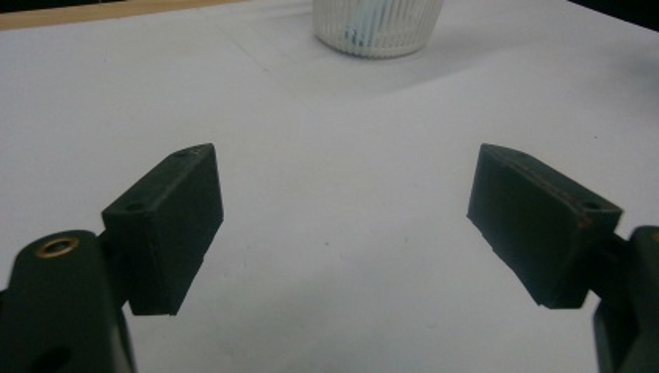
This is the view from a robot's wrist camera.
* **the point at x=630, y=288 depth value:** 2.4 in.
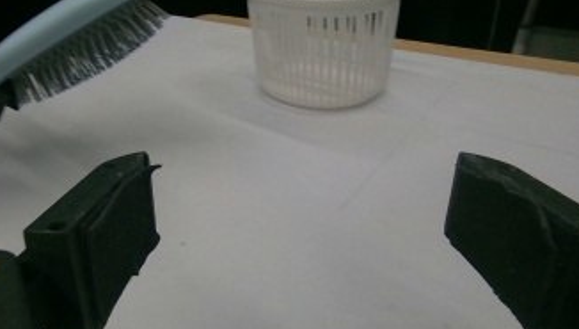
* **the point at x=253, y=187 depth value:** 9.9 in.
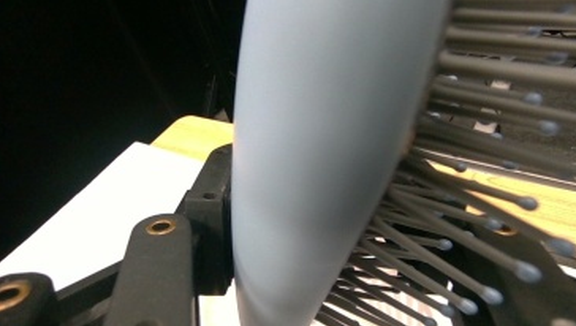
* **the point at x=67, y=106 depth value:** 40.1 in.
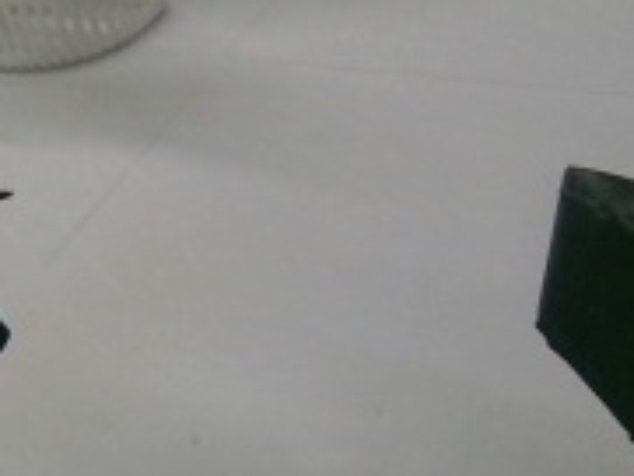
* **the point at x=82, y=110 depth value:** 11.9 in.
